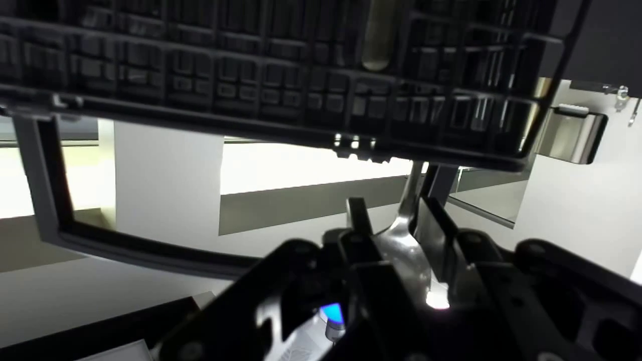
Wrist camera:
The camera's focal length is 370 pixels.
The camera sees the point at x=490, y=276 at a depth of 9.9 centimetres.
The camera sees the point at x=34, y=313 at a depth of 183.9 centimetres.
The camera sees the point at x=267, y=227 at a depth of 263.7 centimetres.
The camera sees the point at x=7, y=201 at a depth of 244.2 centimetres.
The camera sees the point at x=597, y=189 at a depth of 287.8 centimetres.
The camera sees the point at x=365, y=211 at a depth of 15.2 centimetres.
